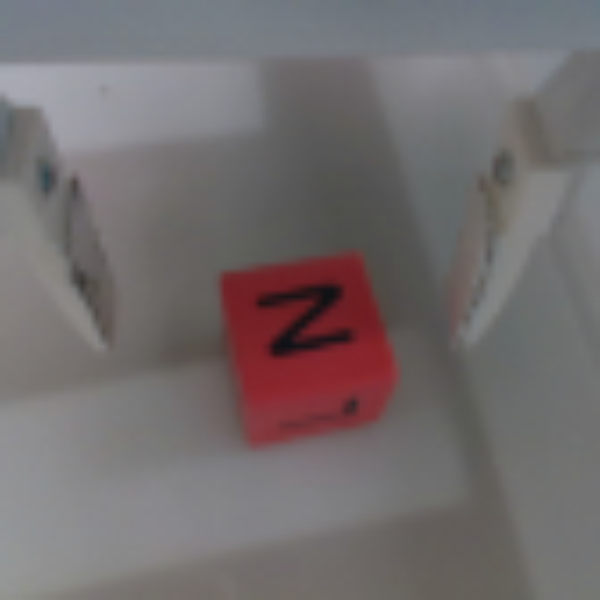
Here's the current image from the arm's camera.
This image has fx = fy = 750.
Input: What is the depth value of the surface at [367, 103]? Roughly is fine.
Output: approximately 24 centimetres
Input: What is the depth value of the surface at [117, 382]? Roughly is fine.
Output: approximately 20 centimetres
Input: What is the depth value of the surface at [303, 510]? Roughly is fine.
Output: approximately 18 centimetres
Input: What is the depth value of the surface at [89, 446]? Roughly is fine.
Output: approximately 19 centimetres
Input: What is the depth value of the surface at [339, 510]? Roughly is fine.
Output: approximately 19 centimetres
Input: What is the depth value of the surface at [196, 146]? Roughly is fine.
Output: approximately 23 centimetres
